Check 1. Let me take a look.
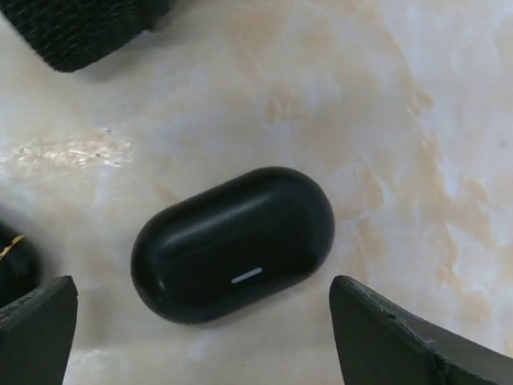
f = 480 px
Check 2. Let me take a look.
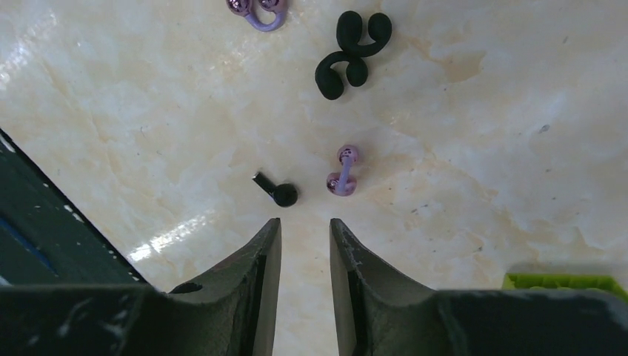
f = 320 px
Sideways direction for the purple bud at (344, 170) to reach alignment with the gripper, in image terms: left.
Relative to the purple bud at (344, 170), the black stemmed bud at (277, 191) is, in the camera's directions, 39 mm left, 12 mm down and 23 mm forward.
